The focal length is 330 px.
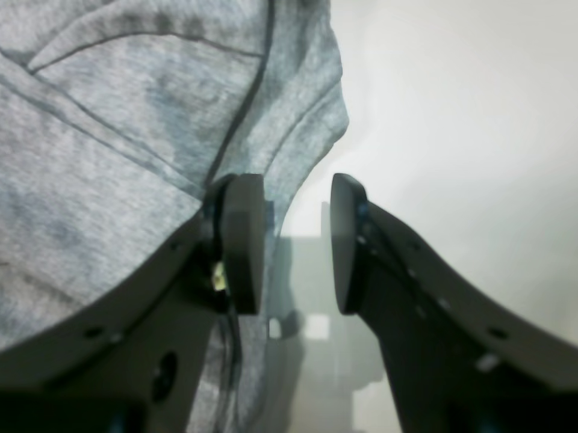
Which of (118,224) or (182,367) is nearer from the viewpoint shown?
(182,367)

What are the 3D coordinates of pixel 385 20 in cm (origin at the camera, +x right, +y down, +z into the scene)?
(4.5, -9.1, 14.9)

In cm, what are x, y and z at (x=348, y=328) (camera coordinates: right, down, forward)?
(3.1, 5.8, 17.0)

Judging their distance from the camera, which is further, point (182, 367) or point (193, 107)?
point (193, 107)

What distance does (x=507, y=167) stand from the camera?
156mm

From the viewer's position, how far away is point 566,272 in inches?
6.34

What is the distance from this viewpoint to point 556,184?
0.509ft

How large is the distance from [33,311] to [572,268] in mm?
272

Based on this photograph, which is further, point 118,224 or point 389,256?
point 118,224

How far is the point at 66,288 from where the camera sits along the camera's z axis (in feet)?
0.52

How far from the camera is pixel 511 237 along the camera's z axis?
160mm

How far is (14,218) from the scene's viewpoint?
0.518 ft

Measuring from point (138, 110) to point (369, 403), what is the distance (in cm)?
18.4

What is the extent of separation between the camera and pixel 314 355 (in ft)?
0.57

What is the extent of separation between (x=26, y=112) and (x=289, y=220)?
0.409ft

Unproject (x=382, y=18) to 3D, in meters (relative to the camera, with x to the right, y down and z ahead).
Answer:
(0.043, -0.091, 0.149)

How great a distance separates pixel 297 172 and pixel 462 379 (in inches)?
4.64

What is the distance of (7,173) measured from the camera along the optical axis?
0.16 metres

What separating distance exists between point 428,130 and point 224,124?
0.316 ft

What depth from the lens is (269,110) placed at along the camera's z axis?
0.15 meters

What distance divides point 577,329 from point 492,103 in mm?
130
